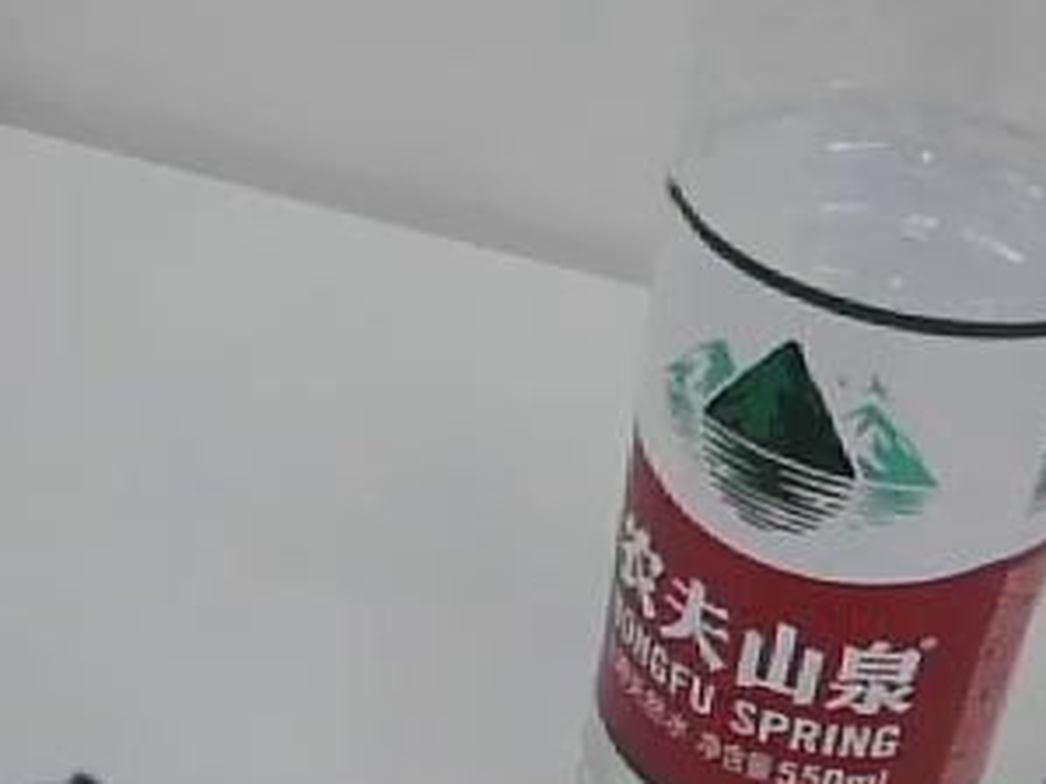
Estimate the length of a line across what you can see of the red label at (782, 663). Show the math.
Physical size ≈ 5.7 cm
Edges: (611, 626), (997, 711)
Apparent size = √((997 − 611)² + (711 − 626)²) = 395 px
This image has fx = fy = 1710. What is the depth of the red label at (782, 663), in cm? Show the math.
Depth = focal length × physical size / apparent size = 1710 × 5.7 / 395 = 24.7 cm
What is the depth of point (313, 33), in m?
0.466
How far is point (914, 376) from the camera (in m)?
0.204
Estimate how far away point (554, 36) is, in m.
0.444
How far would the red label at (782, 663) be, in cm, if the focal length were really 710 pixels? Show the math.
Depth = focal length × physical size / apparent size = 710 × 5.7 / 395 = 10.2 cm
